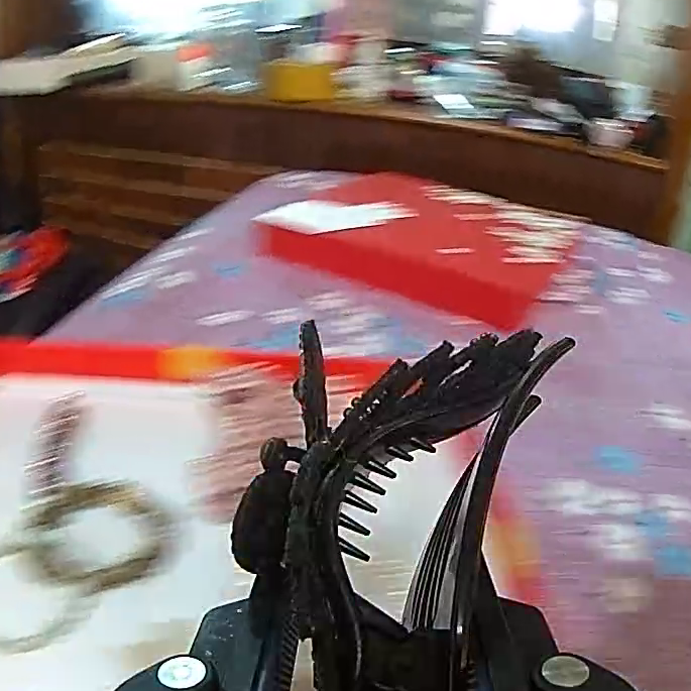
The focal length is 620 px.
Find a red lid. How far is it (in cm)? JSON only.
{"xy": [429, 244], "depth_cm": 49.0}
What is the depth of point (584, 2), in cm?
80.5
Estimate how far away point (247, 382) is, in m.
0.278
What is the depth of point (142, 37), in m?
0.992
